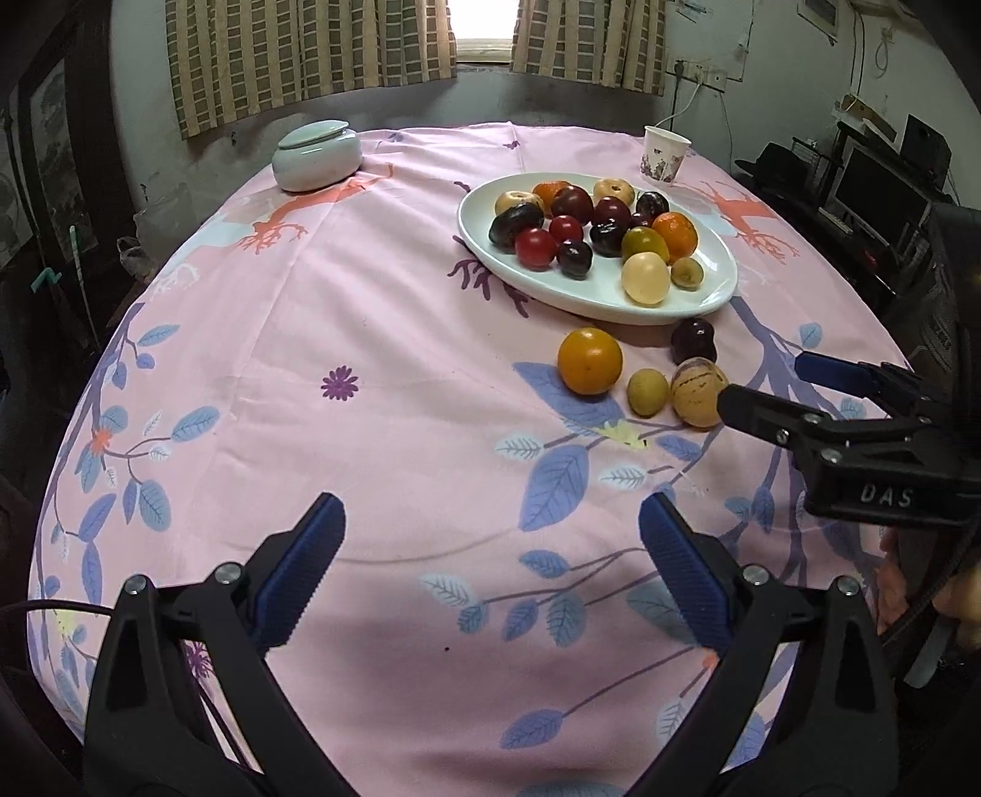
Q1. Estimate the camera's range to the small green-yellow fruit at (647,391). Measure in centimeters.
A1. Around 20.3 cm

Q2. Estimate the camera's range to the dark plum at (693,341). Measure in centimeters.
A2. Around 22.2 cm

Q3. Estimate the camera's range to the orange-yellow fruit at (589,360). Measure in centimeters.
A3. Around 20.3 cm

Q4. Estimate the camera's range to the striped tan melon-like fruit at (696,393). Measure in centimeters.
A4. Around 18.7 cm

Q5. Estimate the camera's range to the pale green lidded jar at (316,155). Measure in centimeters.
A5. Around 40.1 cm

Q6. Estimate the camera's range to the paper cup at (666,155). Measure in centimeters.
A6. Around 41.7 cm

